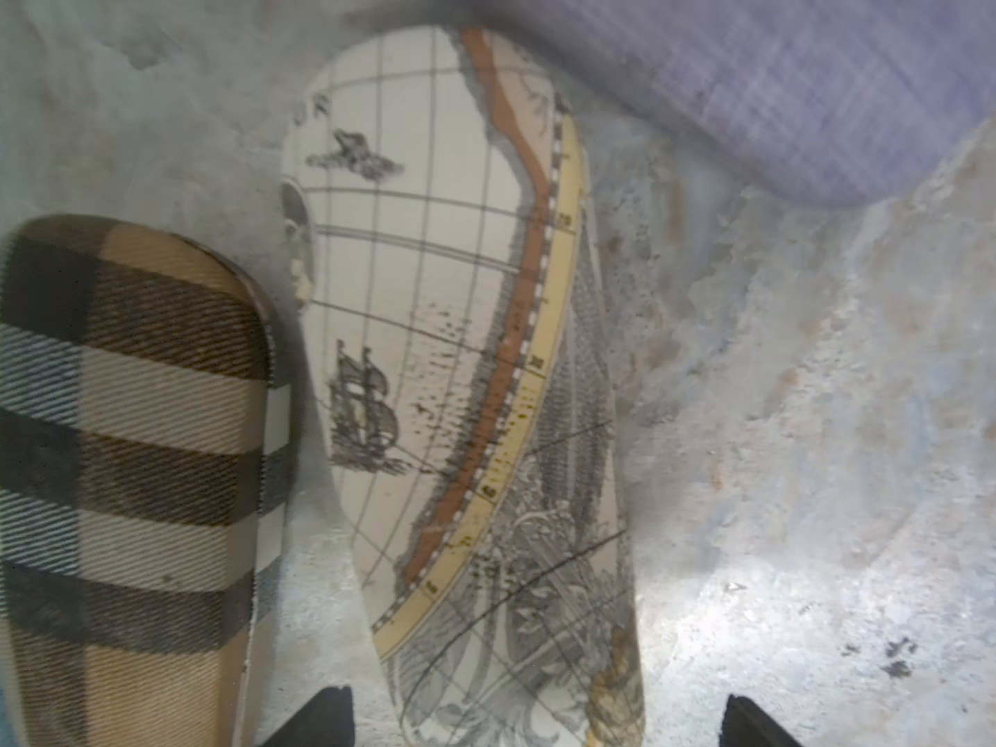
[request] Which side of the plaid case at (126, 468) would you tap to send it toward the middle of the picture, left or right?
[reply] left
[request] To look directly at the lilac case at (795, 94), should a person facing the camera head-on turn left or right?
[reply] left
